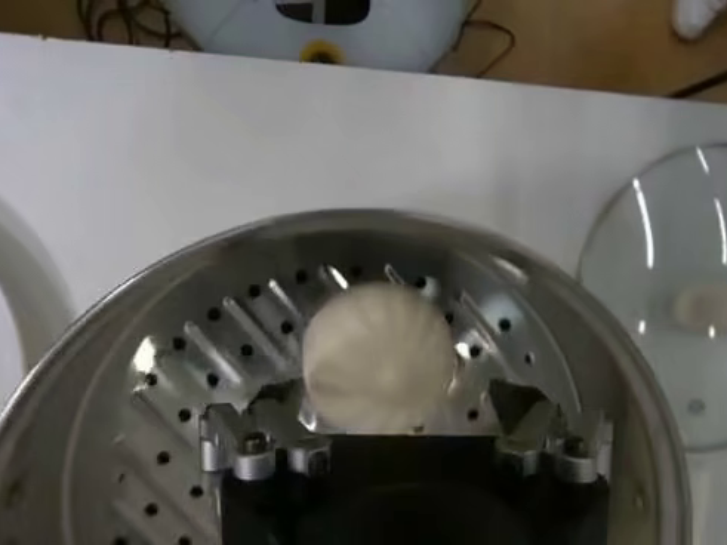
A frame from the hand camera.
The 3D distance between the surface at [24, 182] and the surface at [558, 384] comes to 39.3 centimeters.
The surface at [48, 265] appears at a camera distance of 36.8 centimeters.
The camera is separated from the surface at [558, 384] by 26.5 centimeters.
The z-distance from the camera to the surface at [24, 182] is 36.2 centimeters.
